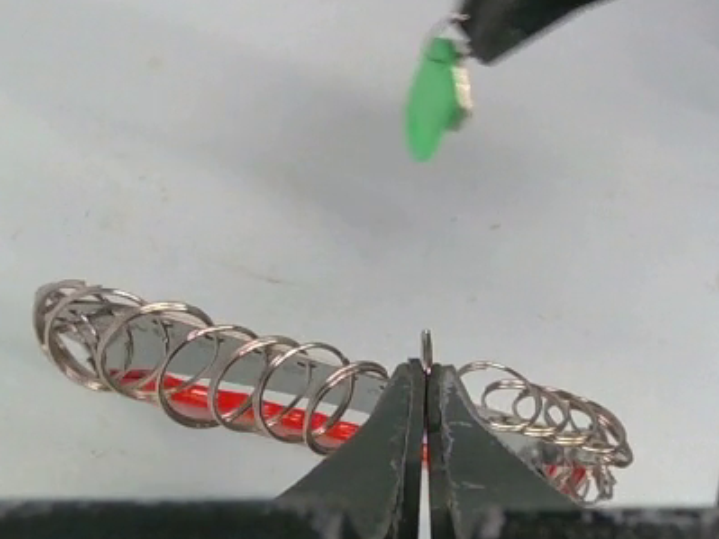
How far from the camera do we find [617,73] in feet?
1.235

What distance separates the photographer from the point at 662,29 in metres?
0.389

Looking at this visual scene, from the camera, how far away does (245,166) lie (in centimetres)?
34.7

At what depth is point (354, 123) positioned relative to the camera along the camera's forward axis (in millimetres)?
358

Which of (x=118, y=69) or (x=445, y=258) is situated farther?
(x=118, y=69)

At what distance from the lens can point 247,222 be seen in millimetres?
336

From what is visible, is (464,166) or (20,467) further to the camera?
(464,166)

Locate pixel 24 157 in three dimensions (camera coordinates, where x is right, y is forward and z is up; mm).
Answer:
(-154, 345, 51)

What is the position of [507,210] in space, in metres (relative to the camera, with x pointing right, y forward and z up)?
(0.073, 0.343, 0.029)

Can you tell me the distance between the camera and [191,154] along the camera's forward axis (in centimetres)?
34.8

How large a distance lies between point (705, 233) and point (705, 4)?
0.150 m

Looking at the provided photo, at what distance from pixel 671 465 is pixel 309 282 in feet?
0.602

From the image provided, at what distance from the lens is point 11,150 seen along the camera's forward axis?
0.346m

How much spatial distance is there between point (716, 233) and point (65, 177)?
31.8 cm

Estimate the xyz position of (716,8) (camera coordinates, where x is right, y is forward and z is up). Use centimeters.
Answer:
(20.9, 39.8, 15.4)

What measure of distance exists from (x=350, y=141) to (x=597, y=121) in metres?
0.131

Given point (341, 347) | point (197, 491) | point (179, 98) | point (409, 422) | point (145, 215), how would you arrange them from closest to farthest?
point (409, 422)
point (197, 491)
point (341, 347)
point (145, 215)
point (179, 98)

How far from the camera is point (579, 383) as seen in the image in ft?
1.023

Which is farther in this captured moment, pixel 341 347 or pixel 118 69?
pixel 118 69

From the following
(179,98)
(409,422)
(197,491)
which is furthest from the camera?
(179,98)

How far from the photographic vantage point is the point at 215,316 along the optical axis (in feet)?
1.046

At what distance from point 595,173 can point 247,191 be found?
0.570ft

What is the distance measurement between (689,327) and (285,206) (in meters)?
0.202
